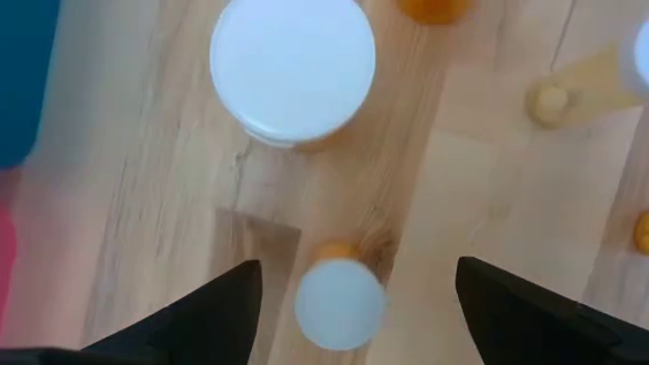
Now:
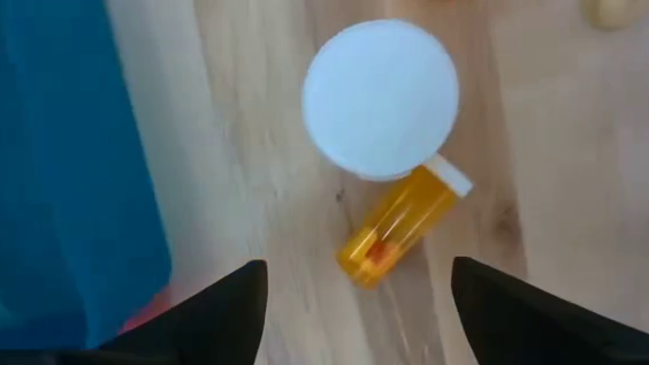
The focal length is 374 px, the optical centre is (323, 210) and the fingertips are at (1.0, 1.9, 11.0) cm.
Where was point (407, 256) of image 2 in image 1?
[279, 244]
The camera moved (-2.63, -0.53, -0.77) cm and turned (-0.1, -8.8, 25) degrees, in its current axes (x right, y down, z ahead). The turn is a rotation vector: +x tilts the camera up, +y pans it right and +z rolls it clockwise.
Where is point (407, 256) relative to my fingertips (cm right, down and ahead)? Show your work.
In image 1: (279, 244)
Lens distortion: small
Corrected for the turn = (279, 244) rotated by (0.1, 8.8, -25) degrees = (353, 246)
Shift in x = 353 − 407 = -54 px
Pixels from centre = 353 − 323 = 30 px
Depth = (focal length × move right − pixels from centre × move ahead) ÷ shift = (374 × (-2.63) − 30 × (-0.77)) ÷ (-54) = (-983.62 − (-23.1)) ÷ (-54) = -960.52 ÷ (-54) = 17.8 cm
Right of the camera = (x − centre x) × depth ÷ focal length = (407 − 323) × 17.8 ÷ 374 = 4.0 cm
Down from the camera = (y − centre y) × depth ÷ focal length = (256 − 210) × 17.8 ÷ 374 = 2.2 cm
From the fingertips = (right, down, depth) − fingertips = (4.0, 2.2, 17.8) − (1.0, 1.9, 11.0) = (3.0, 0.3, 6.8) cm
Between the fingers? no
